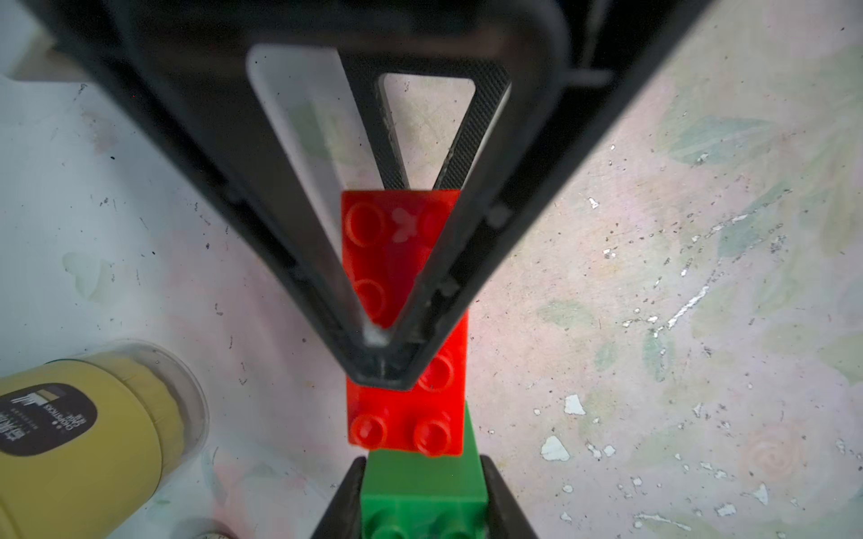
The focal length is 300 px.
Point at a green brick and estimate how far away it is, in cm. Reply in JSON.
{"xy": [424, 497], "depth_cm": 7.1}
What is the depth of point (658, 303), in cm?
19.6
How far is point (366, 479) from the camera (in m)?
0.075
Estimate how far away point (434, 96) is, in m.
0.185
